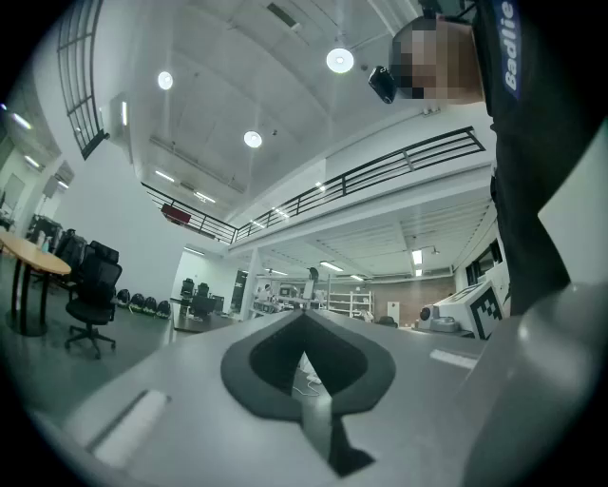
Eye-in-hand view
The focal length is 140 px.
1. Find which of pixel column 258, row 142 and pixel column 435, row 234 lies farther from the camera.
Pixel column 258, row 142
2. pixel column 374, row 156 vs pixel column 425, row 279, which is further away
Pixel column 425, row 279
3. What distance is pixel column 206, row 323 from the camera at? A rough figure will do.
115 centimetres
4. Can you estimate how far pixel column 425, row 279 is from pixel column 258, row 142? A rough figure will do.
715 centimetres
5. Give me the range from the camera to pixel column 343, row 149. A rough figure will do.
347 centimetres
6. Looking at this photo, what's the depth of pixel column 319, row 126? A rough figure will do.
334 centimetres
